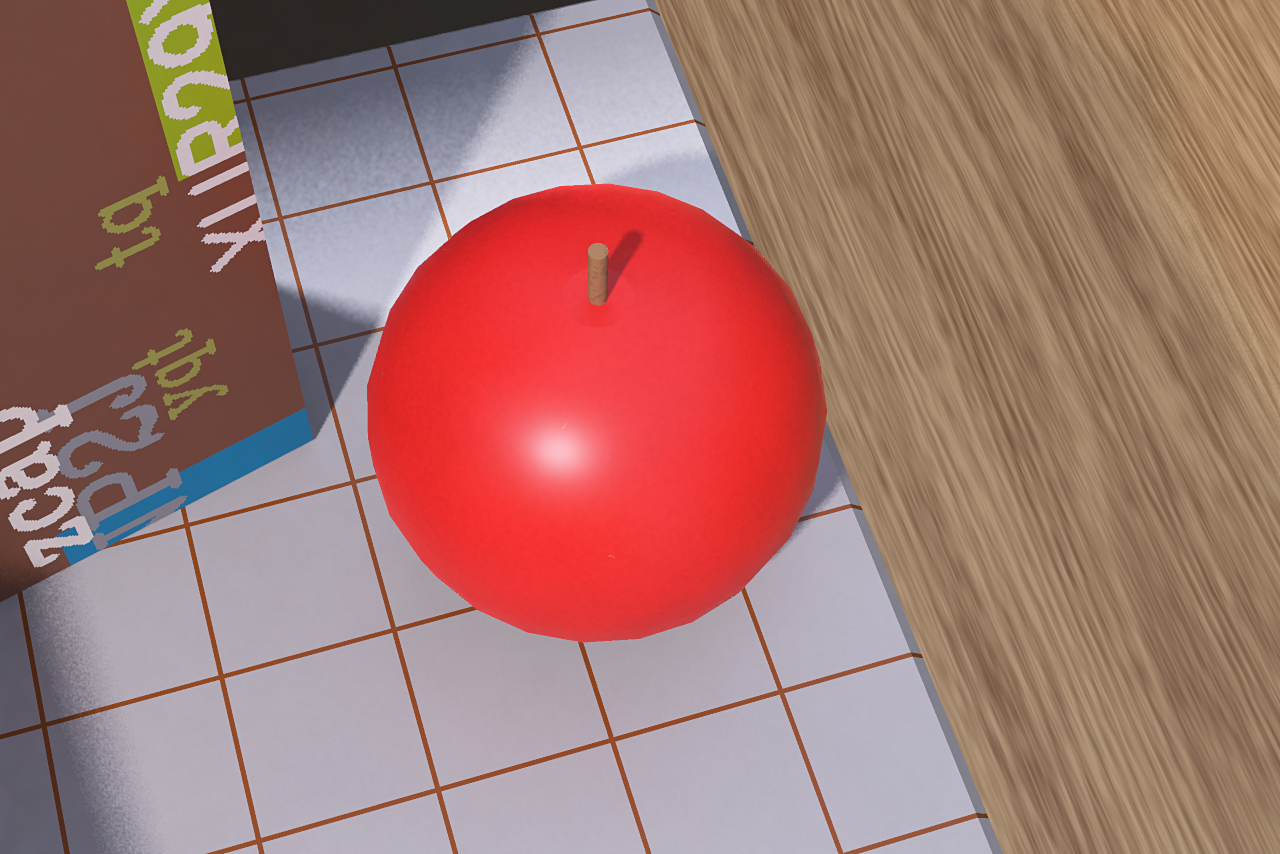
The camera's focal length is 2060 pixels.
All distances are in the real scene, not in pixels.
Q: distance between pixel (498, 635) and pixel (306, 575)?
30 millimetres.

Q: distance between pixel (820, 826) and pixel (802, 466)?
52 millimetres.

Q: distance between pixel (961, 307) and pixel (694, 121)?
1045 millimetres.

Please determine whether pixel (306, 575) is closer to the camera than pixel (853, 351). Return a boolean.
True

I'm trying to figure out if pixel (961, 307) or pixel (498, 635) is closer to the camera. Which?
Pixel (498, 635).

